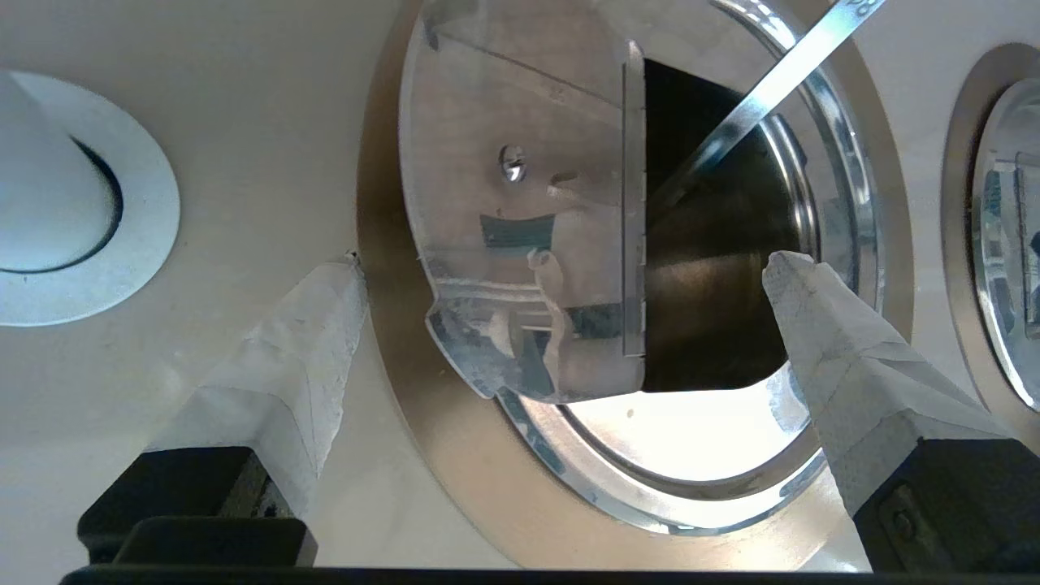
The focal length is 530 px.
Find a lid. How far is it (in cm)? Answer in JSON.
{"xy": [1005, 189], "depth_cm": 36.8}
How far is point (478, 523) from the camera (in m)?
0.174
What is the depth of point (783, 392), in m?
0.246
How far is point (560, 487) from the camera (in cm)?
18.9
